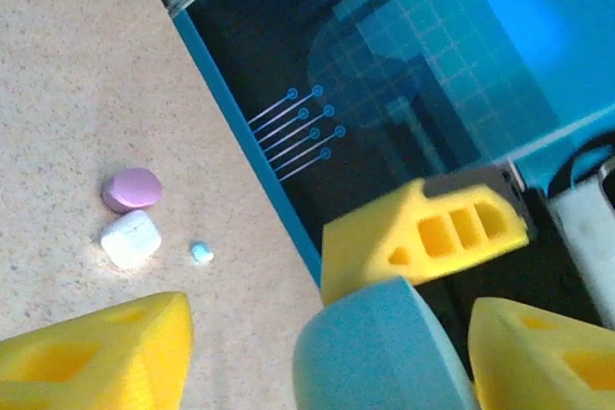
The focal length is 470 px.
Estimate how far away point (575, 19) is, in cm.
59.4
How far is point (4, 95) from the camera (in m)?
0.41
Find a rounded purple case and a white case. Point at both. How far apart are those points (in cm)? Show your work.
Rounded purple case: pixel (131, 187), depth ≈ 45.4 cm
White case: pixel (129, 238), depth ≈ 42.5 cm
Gap in the image plane ≈ 4.6 cm
Depth gap = 45.4 - 42.5 = 2.9 cm
Total distance = √(gap in the image plane² + depth gap²) = √(4.6² + 2.9²) = 5.4 cm
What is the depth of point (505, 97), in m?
0.64
